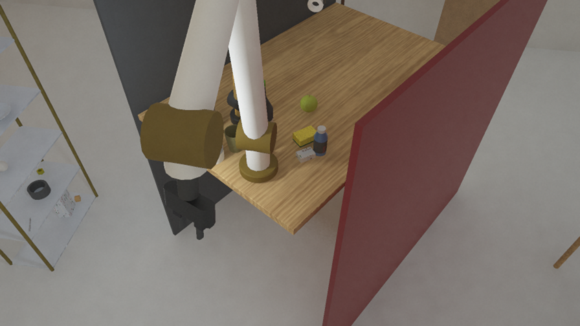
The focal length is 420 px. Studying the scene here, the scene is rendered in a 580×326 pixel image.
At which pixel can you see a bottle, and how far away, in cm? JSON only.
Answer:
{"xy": [320, 141], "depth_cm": 151.8}

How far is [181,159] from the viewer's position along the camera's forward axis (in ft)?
2.417

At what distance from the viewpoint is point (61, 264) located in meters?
2.241

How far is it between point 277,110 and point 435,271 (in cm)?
124.2

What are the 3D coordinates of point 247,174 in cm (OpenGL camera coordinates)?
(-14.7, -4.2, -146.3)

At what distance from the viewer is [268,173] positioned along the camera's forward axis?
4.810 feet

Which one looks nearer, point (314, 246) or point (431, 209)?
point (431, 209)

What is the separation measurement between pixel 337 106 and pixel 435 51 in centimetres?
67.4

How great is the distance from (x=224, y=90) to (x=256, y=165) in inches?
21.01

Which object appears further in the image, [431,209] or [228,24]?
[431,209]

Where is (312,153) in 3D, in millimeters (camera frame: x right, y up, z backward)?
(84, 35, -1551)

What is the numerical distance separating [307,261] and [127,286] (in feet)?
3.089

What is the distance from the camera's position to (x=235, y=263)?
2257mm

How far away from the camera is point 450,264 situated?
226.5 cm

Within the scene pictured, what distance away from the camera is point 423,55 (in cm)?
204.7

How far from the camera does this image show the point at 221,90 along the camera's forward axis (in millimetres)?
1842

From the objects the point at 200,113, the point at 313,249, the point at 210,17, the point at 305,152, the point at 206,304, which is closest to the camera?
the point at 200,113

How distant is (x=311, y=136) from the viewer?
1.599m

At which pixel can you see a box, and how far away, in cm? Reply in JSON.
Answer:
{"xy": [305, 154], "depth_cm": 154.6}
